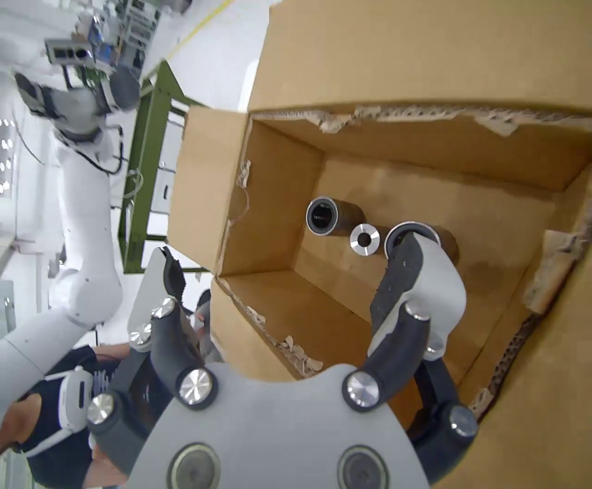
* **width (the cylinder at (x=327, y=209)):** 4.5 centimetres
